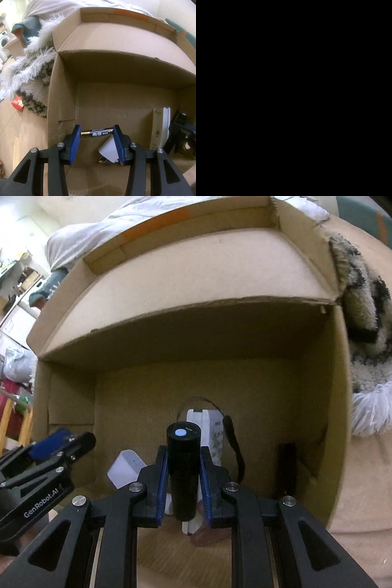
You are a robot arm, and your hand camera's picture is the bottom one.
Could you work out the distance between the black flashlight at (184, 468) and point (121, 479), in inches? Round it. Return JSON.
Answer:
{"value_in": 5}
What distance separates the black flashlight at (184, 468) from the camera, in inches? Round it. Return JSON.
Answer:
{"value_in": 4}
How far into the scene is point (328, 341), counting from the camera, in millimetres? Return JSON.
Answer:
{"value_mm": 83}
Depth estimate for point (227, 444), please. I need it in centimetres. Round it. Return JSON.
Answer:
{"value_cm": 17}
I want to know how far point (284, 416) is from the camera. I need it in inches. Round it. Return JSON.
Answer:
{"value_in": 6}
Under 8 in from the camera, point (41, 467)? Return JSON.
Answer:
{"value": true}
